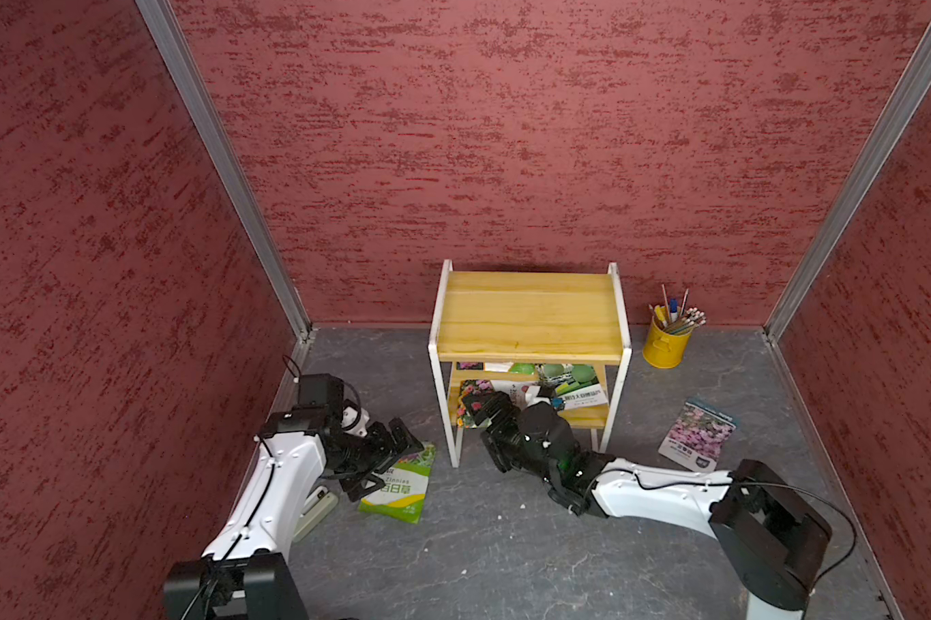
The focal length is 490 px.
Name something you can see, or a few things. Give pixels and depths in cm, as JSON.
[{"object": "yellow pen cup", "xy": [667, 343], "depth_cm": 108.8}]
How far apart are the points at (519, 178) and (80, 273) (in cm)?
69.9
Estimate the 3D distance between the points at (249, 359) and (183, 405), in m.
0.227
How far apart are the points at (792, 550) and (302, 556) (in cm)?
77.3
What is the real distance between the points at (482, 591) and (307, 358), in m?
0.705
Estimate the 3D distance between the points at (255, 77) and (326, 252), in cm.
35.8
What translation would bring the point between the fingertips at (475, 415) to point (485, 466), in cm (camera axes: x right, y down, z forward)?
0.8, 11.3, 13.0
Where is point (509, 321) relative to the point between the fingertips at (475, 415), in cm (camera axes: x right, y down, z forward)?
6.0, -15.4, -8.2
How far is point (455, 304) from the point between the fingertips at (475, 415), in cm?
19.4
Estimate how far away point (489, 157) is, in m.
0.928
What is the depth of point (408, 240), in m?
1.070
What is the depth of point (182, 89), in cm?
81.4
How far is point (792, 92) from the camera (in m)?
0.842
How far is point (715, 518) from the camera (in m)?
0.490
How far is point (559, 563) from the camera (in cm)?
86.9
